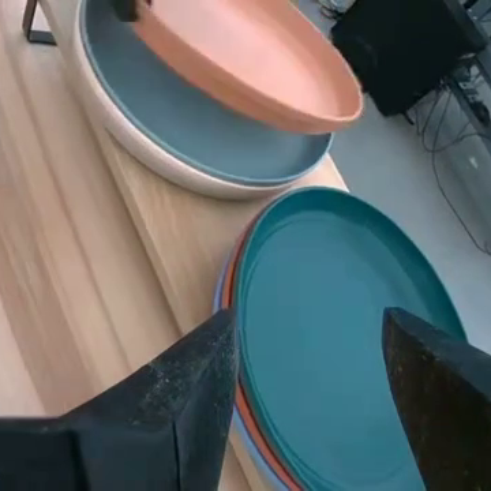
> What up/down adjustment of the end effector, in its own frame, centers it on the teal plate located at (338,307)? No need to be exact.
8 centimeters down.
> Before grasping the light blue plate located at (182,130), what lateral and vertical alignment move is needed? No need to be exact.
7 centimeters left and 3 centimeters up.
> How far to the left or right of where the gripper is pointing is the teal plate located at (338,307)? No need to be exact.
3 centimeters right.
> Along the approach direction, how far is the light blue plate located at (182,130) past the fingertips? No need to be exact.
Approx. 19 centimeters.
